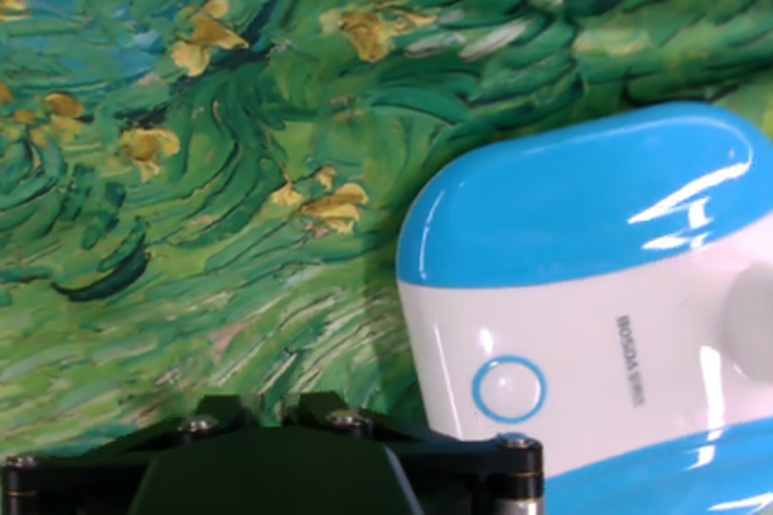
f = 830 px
**How wide is the button at 510,379, for grasping purposes (centimeters)?**
2.6 cm

**Give me the depth of the button at 510,379. (Unit: centimeters)**
31.2 cm

